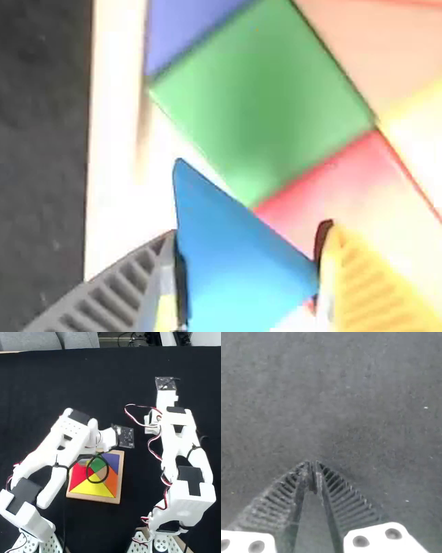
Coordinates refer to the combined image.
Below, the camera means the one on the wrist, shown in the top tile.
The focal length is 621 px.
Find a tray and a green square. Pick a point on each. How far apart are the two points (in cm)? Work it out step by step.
Tray: pixel (121, 40), depth: about 13.9 cm
Green square: pixel (257, 95), depth: about 14.2 cm
Offset across the image: about 3.3 cm
Depth offset = 14.2 - 13.9 = 0.3 cm
Total distance = sqrt(offset across the image^2 + depth offset^2) = sqrt(3.3^2 + 0.3^2) = 3.3 cm
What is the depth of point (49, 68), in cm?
14.4
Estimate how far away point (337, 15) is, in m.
0.134
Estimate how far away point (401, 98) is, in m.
0.141
